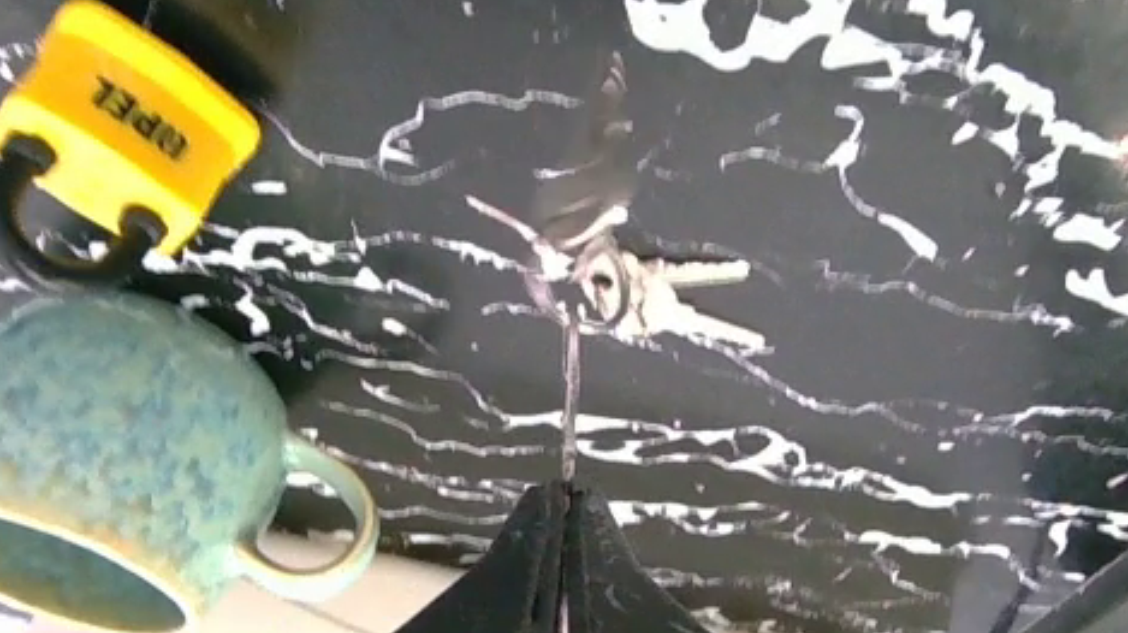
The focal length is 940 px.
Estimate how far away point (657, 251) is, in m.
0.248
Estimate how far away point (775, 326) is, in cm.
26.3
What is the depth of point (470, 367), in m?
0.304
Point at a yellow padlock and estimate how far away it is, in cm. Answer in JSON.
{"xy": [145, 133], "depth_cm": 20.5}
